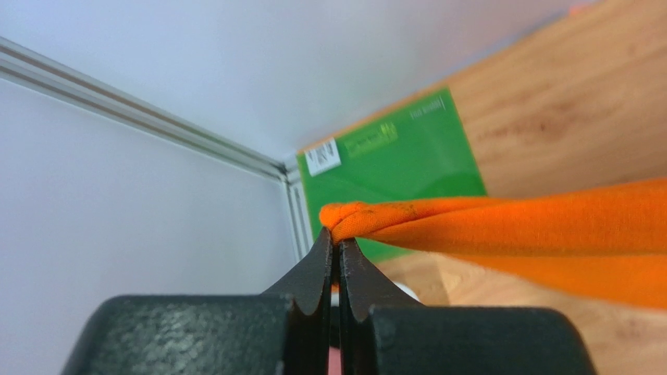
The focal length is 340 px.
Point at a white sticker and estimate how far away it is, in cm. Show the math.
Position in the image: (323, 158)
Edges: (317, 146), (328, 170)
Size in the image = √((328 - 317)² + (170 - 146)²) = 26 px
True size ≈ 5.4 cm
Distance from the camera = focal length · true size / size in the image = 340 · 5.4 / 26 = 70.6 cm
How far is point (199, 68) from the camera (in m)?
0.462
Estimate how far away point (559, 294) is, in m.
0.433
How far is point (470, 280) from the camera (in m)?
0.490
